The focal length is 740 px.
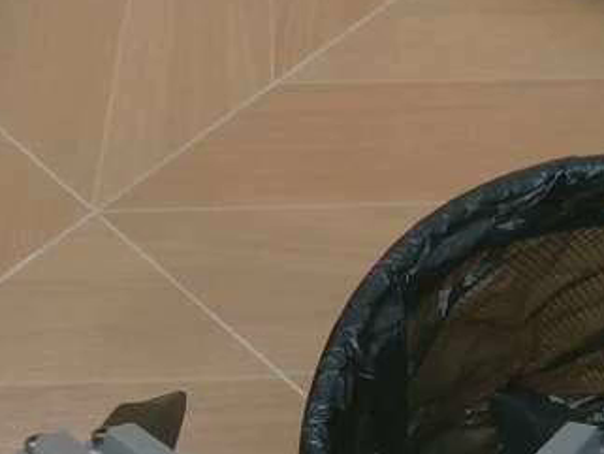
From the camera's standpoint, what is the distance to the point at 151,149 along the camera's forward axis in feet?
2.080

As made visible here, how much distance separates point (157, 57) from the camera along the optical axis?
2.318ft

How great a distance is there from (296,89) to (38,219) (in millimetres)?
256

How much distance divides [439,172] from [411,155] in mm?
29

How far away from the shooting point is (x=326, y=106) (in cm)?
66.7

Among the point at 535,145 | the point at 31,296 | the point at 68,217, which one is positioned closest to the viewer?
the point at 31,296

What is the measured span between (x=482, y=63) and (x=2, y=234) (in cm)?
45.9

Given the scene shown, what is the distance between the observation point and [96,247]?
57.0 cm

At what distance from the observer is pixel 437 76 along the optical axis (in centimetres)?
69.5

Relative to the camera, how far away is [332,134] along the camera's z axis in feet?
2.116

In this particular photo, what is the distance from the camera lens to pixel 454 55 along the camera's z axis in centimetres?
71.3

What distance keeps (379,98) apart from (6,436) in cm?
41.3

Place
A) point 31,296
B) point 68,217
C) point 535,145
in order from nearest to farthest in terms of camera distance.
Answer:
point 31,296
point 68,217
point 535,145

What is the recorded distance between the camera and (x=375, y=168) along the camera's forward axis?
62.1 cm

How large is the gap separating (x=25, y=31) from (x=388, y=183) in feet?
1.300

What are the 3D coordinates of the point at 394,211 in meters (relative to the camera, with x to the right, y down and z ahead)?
(0.074, -0.012, 0.588)

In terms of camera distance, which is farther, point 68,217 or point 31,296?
point 68,217

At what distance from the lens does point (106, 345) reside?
518 millimetres

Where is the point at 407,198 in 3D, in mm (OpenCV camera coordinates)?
(86, -23, 598)

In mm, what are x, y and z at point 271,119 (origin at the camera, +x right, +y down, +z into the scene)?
(-26, -95, 657)

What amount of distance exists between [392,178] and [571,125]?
0.584 feet
